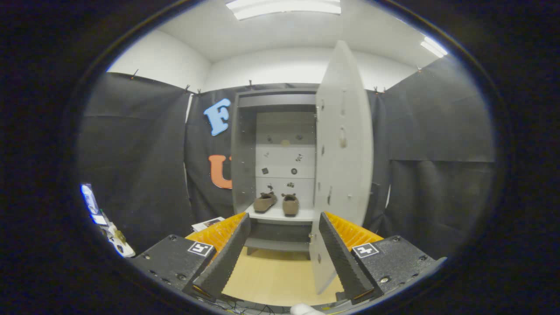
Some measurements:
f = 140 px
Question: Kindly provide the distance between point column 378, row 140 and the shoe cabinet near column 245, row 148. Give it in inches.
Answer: ~40.0 in

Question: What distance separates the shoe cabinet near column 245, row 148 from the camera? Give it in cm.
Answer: ~69.2 cm

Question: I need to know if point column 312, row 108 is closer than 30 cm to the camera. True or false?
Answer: False

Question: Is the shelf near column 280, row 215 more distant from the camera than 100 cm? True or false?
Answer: False

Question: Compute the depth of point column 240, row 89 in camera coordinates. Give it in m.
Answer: ~1.069 m

